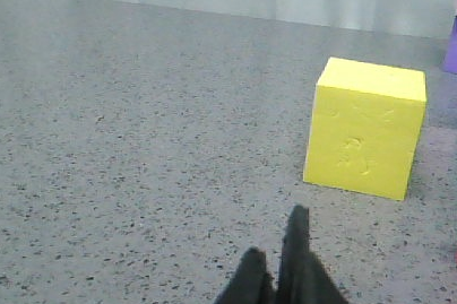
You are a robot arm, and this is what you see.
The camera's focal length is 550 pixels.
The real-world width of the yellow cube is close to 0.059 m.
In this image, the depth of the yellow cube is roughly 0.306 m.
